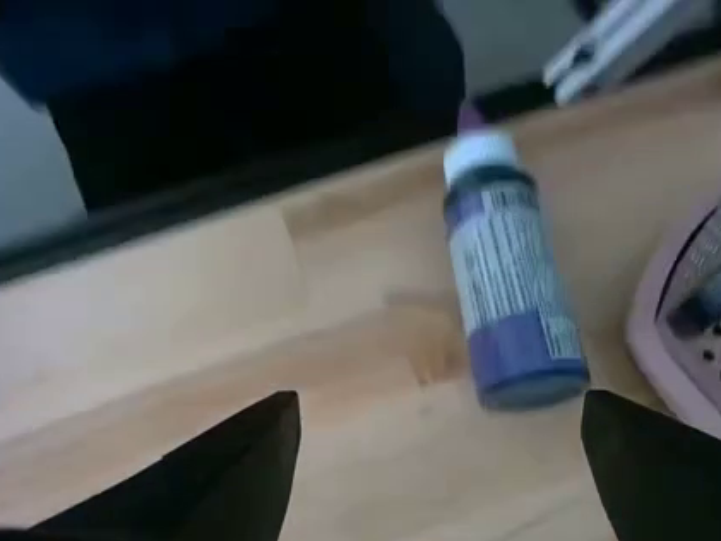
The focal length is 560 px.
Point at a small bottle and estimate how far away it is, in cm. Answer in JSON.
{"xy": [507, 281], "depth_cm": 16.6}
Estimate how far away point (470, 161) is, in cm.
18.9
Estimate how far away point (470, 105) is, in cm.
23.3
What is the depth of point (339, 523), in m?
0.176
